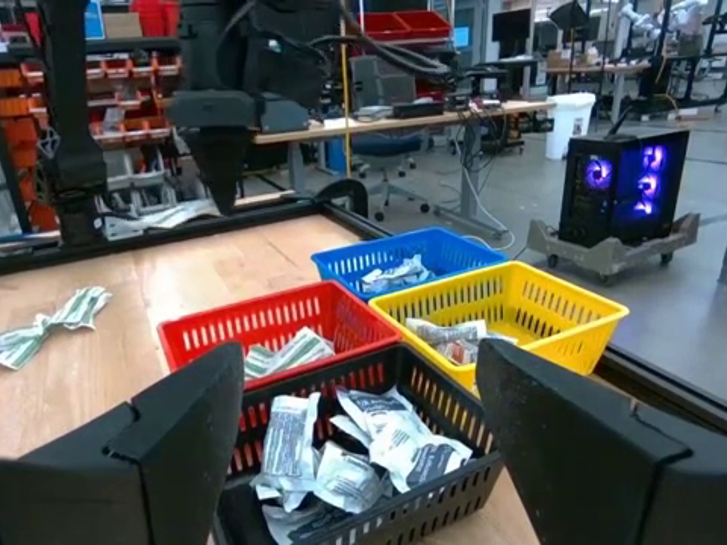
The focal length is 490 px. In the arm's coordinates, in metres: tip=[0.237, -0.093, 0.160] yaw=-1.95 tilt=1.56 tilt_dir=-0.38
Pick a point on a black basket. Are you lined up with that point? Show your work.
Black basket: at (408, 515)
Where the gripper would land if lowered vertically: below the picture
Offset right in the picture: about 0.026 m
Offset up in the picture: about 0.084 m
Picture right, in the arm's axes = (cos(yaw), sin(yaw)) = (cos(-1.95), sin(-1.95)) = (-0.370, -0.929)
Picture up, in the arm's axes = (-sin(yaw), cos(yaw)) = (0.929, -0.370)
Move = offset right * picture right + offset up * picture up = 0.026 * (-0.370, -0.929) + 0.084 * (0.929, -0.370) = (0.068, -0.055) m
Goal = tip + move = (0.237, -0.093) + (0.068, -0.055) = (0.305, -0.148) m
Distance to move = sqrt(0.068^2 + (-0.055)^2) = 0.087 m
Lined up (within 0.02 m)? 0.087 >= 0.02, so no
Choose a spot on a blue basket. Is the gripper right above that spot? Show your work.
Blue basket: at (452, 256)
Where the gripper would land if lowered vertically: below the picture
Offset right in the picture: about 0.126 m
Offset up in the picture: about 0.382 m
Picture right, in the arm's axes = (cos(yaw), sin(yaw)) = (cos(-1.95), sin(-1.95)) = (-0.370, -0.929)
Picture up, in the arm's axes = (-sin(yaw), cos(yaw)) = (0.929, -0.370)
Move = offset right * picture right + offset up * picture up = 0.126 * (-0.370, -0.929) + 0.382 * (0.929, -0.370) = (0.308, -0.258) m
Goal = tip + move = (0.237, -0.093) + (0.308, -0.258) = (0.545, -0.351) m
Distance to move = sqrt(0.308^2 + (-0.258)^2) = 0.402 m
Lined up (within 0.02 m)? 0.402 >= 0.02, so no
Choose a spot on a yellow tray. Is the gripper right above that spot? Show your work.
Yellow tray: at (559, 318)
Where the gripper would land if lowered vertically: below the picture
Offset right in the picture: about 0.177 m
Offset up in the picture: about 0.255 m
Picture right, in the arm's axes = (cos(yaw), sin(yaw)) = (cos(-1.95), sin(-1.95)) = (-0.370, -0.929)
Picture up, in the arm's axes = (-sin(yaw), cos(yaw)) = (0.929, -0.370)
Move = offset right * picture right + offset up * picture up = 0.177 * (-0.370, -0.929) + 0.255 * (0.929, -0.370) = (0.171, -0.259) m
Goal = tip + move = (0.237, -0.093) + (0.171, -0.259) = (0.408, -0.352) m
Distance to move = sqrt(0.171^2 + (-0.259)^2) = 0.310 m
Lined up (within 0.02 m)? 0.310 >= 0.02, so no
